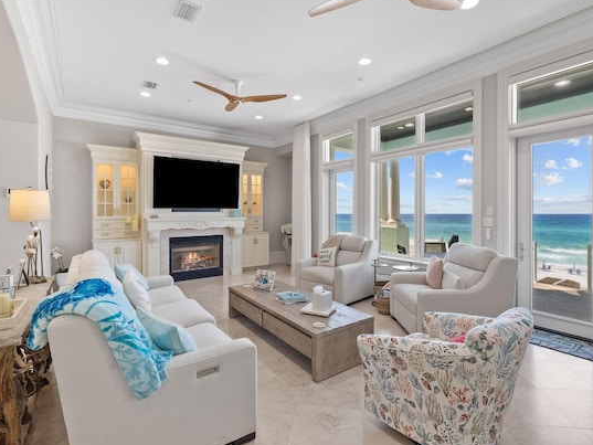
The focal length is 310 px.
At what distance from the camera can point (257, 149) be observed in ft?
24.8

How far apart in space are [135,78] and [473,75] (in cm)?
439

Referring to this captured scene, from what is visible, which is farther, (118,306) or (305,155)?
(305,155)

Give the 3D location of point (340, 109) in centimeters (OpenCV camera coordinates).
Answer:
(79, -202, 560)

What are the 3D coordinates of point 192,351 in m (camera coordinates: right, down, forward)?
(-0.56, 0.70, 1.71)

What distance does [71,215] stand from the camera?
18.0 ft

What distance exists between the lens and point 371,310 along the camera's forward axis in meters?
4.06

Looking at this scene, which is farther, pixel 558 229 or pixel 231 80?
pixel 231 80

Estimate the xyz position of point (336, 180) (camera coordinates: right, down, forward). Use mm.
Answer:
(805, -853, 6328)

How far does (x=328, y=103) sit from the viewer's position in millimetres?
5280

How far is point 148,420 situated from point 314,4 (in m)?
3.24

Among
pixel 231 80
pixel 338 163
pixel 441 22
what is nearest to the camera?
pixel 441 22

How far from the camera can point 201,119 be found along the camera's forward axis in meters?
6.20

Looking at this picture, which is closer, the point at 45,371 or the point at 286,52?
the point at 45,371

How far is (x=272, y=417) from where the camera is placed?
1990mm

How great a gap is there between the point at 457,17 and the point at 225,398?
144 inches

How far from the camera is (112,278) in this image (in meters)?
2.35

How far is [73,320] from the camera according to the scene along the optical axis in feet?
4.30

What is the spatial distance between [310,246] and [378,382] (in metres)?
4.64

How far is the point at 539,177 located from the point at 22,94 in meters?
5.41

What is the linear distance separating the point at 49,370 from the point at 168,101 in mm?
4095

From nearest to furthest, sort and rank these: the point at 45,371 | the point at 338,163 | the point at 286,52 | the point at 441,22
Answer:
the point at 45,371 → the point at 441,22 → the point at 286,52 → the point at 338,163

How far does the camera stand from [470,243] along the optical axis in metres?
4.07
